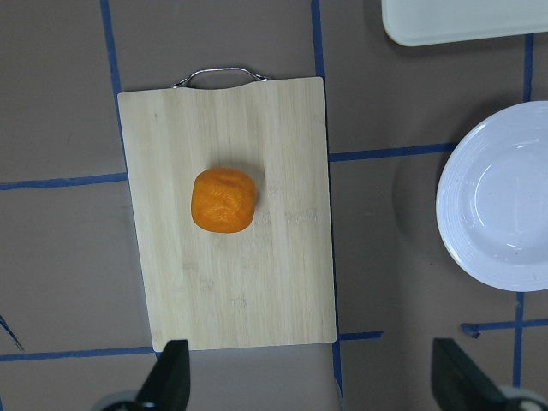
How far are the gripper fingertips from the orange seen at (225, 192)? (in m) Answer in JSON.
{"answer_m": 0.278}

How far off is the white round plate seen at (491, 201) from the fingertips in each gripper direction? (in m) Answer in JSON. Use signs: + is right and down and forward.
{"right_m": 0.247, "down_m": -0.030, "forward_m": 0.320}

Where is the bamboo cutting board seen at (253, 287) left-right relative to the gripper fingers, and how far? (in m) Answer in JSON. Use signs: + is right.
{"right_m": -0.041}

Give me the range from the camera to the bamboo cutting board seen at (253, 287). (in m) Answer in JSON.
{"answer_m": 0.501}

